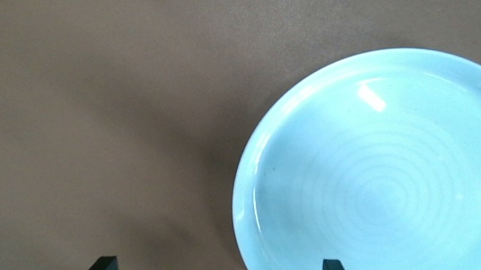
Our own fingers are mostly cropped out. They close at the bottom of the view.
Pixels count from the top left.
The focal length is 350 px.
Operator: The plate @ <386, 167> sits on which side of the fingers, left or right? Use a full sentence.
Robot: To reach the plate @ <386, 167>, the hand has to go right.
Operator: What's the approach distance from the fingertips to the plate @ <386, 167>? Use a full sentence.
Robot: The remaining forward travel before the fingers are even with the plate @ <386, 167> is 2.0 inches.
Operator: Do the fingers need to come up or go down in the wrist cam's view to aim at the plate @ <386, 167>? Use a full sentence.
Robot: For pointing at the plate @ <386, 167>, the required shift in the wrist image is up.
